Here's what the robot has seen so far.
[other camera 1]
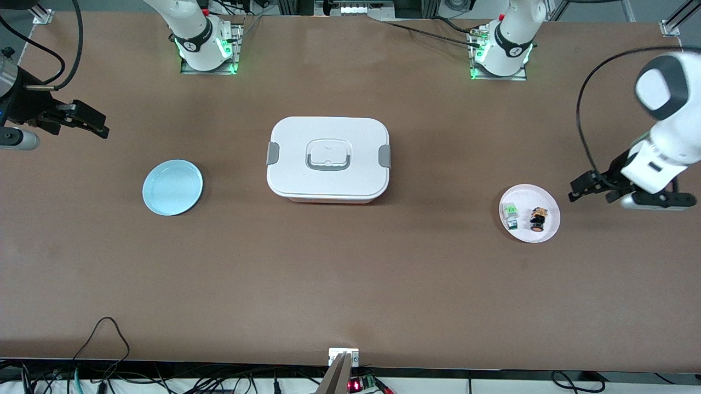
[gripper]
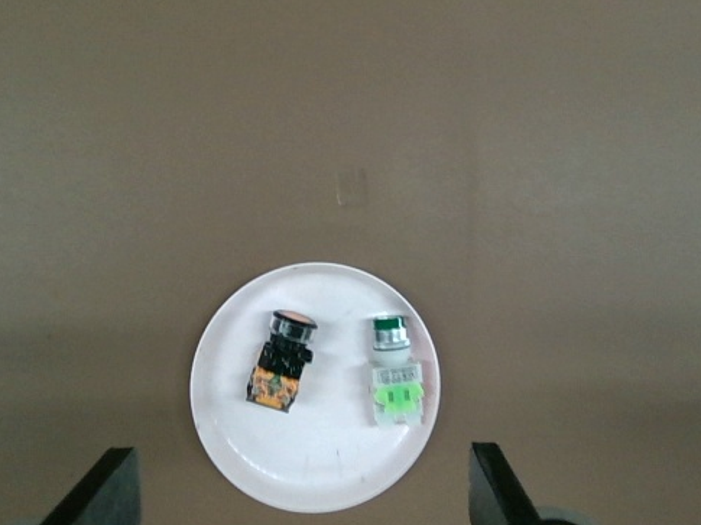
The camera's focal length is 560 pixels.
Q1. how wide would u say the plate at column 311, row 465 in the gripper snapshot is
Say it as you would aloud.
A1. seven inches

